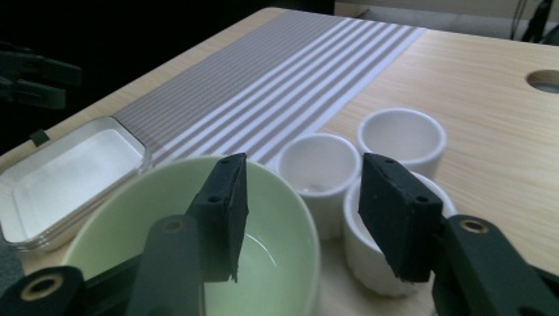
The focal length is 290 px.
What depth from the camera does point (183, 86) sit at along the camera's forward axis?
0.47m

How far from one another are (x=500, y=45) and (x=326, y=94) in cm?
25.2

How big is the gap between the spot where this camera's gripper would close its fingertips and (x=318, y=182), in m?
0.15

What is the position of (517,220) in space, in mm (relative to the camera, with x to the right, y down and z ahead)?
(188, 50, 224)

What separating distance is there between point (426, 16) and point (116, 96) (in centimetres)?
182.8

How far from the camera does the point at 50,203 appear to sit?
1.073 ft

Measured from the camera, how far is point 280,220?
0.619ft

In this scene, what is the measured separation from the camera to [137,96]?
1.561ft

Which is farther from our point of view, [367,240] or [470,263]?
[367,240]

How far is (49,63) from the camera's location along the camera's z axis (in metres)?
0.35

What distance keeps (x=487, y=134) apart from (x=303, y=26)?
1.260ft

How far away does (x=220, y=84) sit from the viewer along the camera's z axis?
45.2cm

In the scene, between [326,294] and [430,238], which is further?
[326,294]

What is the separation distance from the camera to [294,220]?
0.17 metres

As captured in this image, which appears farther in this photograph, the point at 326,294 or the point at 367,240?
the point at 326,294

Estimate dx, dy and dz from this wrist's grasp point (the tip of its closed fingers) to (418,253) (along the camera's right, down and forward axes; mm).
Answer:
(27, 19, -38)

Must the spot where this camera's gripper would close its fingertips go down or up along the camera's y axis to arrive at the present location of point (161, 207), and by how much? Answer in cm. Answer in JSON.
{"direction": "down", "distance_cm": 2.7}

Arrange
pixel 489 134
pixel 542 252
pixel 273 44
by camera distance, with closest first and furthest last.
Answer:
1. pixel 542 252
2. pixel 489 134
3. pixel 273 44

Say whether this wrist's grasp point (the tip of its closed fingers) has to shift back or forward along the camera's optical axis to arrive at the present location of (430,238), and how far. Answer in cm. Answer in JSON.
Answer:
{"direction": "back", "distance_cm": 4.0}

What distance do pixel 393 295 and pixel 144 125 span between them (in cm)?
37.4

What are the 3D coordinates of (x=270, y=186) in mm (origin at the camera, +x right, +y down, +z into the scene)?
(-5, 18, 178)

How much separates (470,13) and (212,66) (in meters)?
1.38

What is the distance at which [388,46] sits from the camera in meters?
0.44

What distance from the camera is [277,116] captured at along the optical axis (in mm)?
369

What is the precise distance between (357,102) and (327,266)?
0.22m

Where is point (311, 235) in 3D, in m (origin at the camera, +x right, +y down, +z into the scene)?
(0.017, 0.041, 0.151)

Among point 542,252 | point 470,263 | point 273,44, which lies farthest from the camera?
point 273,44
